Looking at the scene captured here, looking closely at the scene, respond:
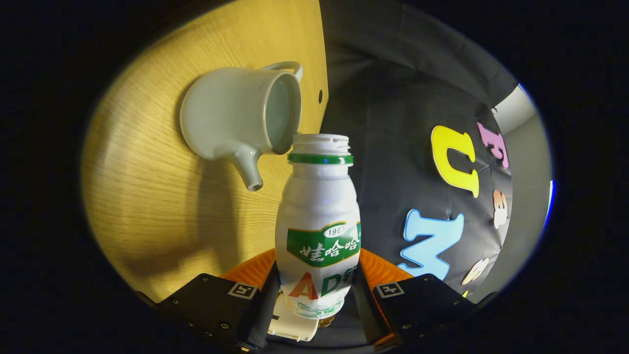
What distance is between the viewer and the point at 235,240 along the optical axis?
19.6 centimetres

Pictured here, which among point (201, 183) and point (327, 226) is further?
point (201, 183)

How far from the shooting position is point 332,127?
538 mm

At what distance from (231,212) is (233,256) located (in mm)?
85

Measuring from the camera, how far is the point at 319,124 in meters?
0.54

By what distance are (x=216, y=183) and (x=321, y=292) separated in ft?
0.52

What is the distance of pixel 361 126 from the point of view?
51.7 cm

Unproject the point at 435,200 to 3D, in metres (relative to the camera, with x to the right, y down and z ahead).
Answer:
(0.401, 0.075, 0.406)

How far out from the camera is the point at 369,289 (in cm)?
6.6

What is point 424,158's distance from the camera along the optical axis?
44.5 centimetres

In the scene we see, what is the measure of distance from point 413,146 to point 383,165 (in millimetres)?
151

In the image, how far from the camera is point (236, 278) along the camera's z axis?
7.3cm

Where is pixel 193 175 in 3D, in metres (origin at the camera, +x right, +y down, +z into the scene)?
(-0.117, -0.006, 0.118)

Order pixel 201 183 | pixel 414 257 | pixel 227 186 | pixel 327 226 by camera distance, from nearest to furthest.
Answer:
pixel 327 226 < pixel 201 183 < pixel 227 186 < pixel 414 257

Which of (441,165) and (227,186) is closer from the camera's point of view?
(227,186)

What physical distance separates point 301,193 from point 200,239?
0.14 m

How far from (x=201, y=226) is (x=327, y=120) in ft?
1.80

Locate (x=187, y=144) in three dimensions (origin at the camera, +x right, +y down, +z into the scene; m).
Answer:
(-0.115, -0.037, 0.103)

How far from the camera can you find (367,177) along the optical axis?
0.47 meters

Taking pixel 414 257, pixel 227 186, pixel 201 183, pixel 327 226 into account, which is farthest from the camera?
pixel 414 257

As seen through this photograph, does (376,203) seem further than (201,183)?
Yes

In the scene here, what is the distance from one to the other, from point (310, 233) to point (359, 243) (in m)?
0.04

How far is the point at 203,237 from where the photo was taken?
13.2 cm
